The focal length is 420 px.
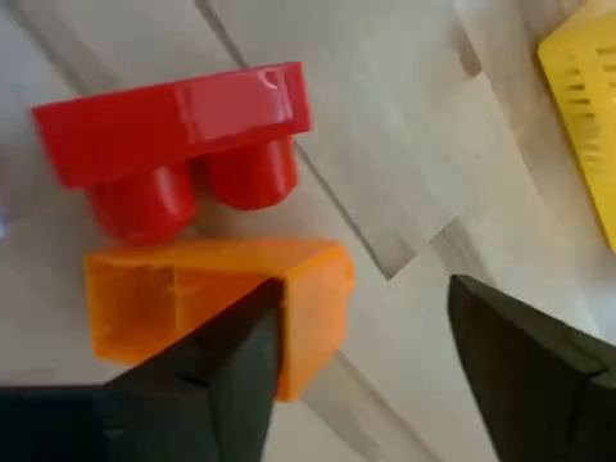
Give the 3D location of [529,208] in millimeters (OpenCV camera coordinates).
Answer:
(106, -11, 194)

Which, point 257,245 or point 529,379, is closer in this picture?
point 529,379

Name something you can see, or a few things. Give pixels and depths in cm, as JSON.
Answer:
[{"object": "red block", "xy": [172, 122], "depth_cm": 10.2}, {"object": "orange block", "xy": [300, 289], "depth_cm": 10.1}]

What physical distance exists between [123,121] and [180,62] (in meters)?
0.041

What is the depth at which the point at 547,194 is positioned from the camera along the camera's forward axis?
7.75 inches

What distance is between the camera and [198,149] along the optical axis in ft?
0.348

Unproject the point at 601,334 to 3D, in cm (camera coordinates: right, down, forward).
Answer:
(17.1, 6.0, 23.2)

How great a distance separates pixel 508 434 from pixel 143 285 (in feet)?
0.317

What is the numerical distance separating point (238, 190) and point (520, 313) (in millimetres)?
78

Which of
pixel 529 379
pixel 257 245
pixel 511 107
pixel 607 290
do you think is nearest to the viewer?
pixel 529 379

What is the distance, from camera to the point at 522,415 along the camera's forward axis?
0.236 ft

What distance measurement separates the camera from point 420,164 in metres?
0.167

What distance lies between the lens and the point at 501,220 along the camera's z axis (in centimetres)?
18.8

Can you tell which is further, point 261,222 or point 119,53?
point 261,222

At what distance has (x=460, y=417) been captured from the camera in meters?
0.200

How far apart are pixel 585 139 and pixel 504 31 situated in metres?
0.063

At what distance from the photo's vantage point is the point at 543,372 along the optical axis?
65 millimetres

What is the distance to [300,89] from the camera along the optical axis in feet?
0.367
